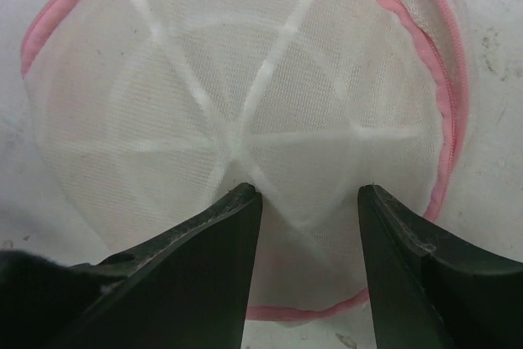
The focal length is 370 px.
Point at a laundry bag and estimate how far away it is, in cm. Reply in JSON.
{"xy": [257, 65], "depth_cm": 13.0}
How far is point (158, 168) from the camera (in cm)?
13.8
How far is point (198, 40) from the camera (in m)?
0.13
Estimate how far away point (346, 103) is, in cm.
13.4
